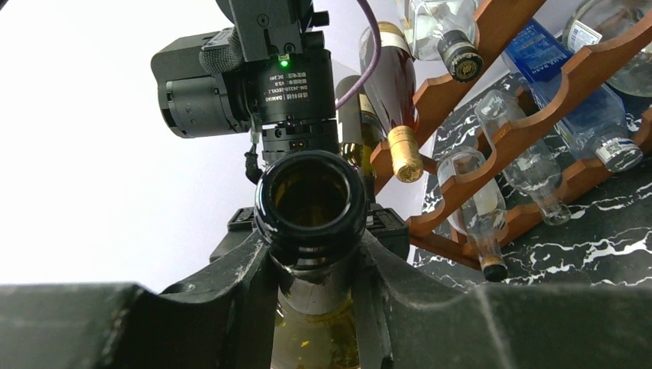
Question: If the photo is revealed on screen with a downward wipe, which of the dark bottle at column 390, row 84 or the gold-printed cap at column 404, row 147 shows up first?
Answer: The dark bottle.

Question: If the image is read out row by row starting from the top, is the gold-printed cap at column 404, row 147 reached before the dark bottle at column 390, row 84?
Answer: No.

